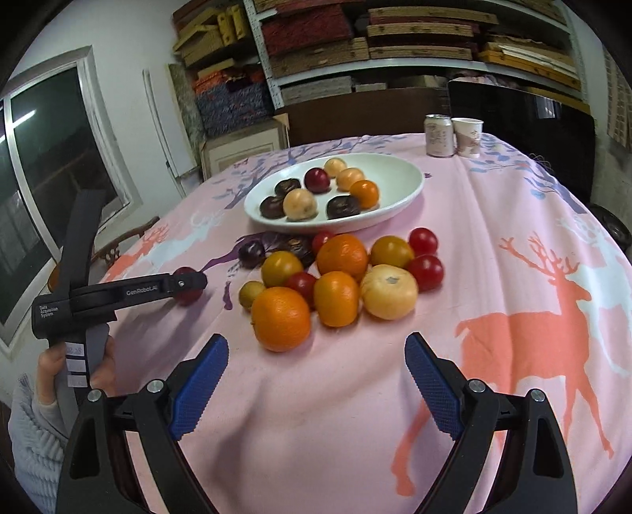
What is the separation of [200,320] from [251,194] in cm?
21.3

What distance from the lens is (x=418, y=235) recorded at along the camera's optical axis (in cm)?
21.2

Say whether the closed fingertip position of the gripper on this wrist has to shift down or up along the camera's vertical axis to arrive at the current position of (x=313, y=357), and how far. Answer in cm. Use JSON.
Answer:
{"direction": "down", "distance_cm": 2.6}

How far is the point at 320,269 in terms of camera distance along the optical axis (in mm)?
206

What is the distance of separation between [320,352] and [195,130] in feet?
5.763

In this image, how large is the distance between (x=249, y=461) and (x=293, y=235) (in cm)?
21.8

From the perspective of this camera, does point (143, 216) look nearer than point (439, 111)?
No

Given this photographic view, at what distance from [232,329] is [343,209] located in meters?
0.171

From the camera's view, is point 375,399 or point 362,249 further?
point 362,249

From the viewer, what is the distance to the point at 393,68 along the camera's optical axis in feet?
2.956

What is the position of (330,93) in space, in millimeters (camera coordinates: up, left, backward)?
(947, -70, -1055)

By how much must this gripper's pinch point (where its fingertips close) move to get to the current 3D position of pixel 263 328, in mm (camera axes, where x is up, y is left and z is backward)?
(-2, 37, -27)

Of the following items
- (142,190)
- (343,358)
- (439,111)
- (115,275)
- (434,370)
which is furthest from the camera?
(142,190)

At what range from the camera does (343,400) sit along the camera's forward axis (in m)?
0.136

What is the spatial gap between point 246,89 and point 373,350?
1.607 m

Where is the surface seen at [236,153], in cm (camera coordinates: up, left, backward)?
(70.8, 49.7, -130.1)

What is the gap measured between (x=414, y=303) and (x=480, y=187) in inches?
10.53

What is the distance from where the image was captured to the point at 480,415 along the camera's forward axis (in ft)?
0.171

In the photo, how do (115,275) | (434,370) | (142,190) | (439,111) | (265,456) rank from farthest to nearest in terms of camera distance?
1. (142,190)
2. (439,111)
3. (115,275)
4. (265,456)
5. (434,370)

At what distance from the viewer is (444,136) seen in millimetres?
397

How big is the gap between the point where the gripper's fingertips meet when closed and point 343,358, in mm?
43

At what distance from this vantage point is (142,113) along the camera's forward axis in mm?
922

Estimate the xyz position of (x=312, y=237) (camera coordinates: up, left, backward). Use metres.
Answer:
(0.034, 0.005, -0.255)

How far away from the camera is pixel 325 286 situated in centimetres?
17.3

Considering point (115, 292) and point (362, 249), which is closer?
point (115, 292)

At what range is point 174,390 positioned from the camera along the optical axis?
0.066m

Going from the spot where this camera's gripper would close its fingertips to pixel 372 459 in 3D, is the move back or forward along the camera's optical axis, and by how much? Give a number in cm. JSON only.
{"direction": "back", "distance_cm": 2.8}
